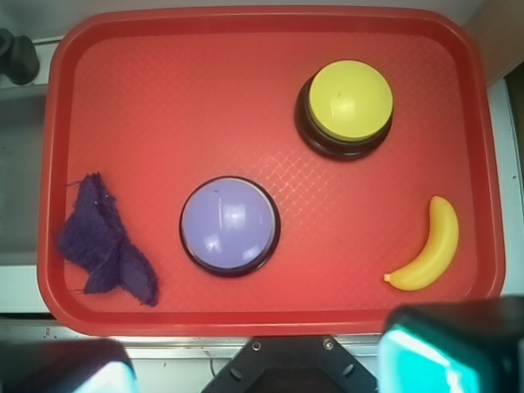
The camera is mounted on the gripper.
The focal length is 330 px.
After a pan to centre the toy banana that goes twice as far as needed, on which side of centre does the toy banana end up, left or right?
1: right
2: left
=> 2
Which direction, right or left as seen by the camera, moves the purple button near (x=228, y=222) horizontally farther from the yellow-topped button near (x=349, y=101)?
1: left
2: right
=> 1
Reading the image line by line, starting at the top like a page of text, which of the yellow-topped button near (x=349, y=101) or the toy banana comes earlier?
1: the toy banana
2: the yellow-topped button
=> 2
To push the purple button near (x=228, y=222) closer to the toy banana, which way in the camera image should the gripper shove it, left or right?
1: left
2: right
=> 2
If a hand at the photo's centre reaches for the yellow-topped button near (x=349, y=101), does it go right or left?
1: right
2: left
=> 1
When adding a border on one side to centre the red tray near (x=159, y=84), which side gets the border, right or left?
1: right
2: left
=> 2
